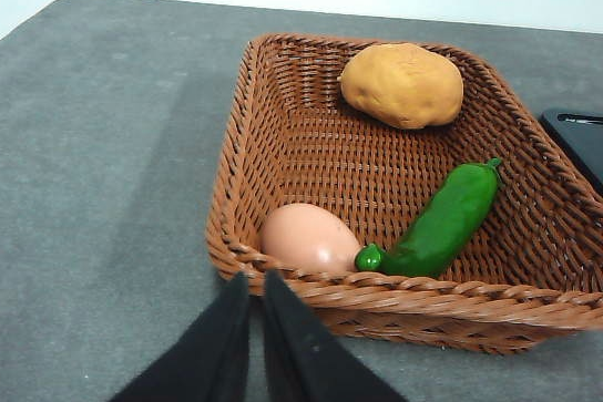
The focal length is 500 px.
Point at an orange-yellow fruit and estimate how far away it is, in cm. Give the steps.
Location: (402, 84)
Edges: (347, 63), (460, 108)
Apparent span = √((460 - 347)² + (108 - 63)²) = 122 px
True span ≈ 9.2 cm
Depth = focal length × true span / apparent span = 500 × 9.2 / 122 = 37.7 cm
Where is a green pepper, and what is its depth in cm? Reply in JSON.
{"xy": [442, 220], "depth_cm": 27.3}
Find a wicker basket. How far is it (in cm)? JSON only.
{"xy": [259, 121], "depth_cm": 32.8}
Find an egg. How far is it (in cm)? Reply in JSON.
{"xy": [309, 238], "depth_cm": 24.1}
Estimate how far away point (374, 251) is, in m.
0.206
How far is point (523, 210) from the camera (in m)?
0.288
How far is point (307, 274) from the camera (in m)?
0.202
